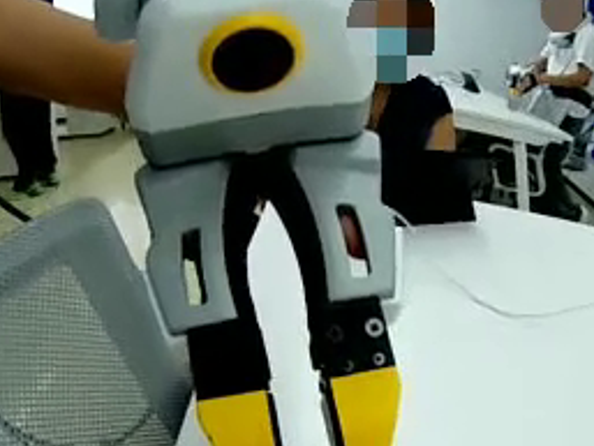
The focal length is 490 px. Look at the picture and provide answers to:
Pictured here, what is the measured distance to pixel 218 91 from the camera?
5.47 inches

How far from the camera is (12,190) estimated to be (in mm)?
3108

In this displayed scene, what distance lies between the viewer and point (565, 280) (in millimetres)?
589

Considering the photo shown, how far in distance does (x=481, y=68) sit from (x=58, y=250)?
463.4cm

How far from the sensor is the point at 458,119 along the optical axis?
210.0 cm

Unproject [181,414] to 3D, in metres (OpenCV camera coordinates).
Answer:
(-0.094, 0.146, 0.355)

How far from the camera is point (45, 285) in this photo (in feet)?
0.909

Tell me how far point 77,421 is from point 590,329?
1.720ft

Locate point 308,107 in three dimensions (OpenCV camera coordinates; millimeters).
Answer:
(3, -37, 151)

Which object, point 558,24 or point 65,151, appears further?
point 65,151

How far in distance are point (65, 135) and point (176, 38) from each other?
5.067 m

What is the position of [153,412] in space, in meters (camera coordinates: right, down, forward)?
(-0.112, 0.138, 0.339)

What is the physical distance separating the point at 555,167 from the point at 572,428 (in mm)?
2442

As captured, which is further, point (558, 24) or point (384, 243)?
point (558, 24)

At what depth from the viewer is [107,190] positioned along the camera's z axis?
310.5cm

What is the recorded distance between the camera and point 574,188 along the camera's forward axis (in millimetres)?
3925

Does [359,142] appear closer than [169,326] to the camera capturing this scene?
No

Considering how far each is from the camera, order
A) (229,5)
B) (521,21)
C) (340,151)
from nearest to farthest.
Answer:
(229,5)
(340,151)
(521,21)

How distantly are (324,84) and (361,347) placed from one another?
0.262 ft

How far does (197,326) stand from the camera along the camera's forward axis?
143 mm

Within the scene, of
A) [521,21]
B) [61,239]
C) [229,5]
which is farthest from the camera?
[521,21]

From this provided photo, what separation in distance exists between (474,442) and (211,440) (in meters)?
0.263

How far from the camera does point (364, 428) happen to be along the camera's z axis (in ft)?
0.418
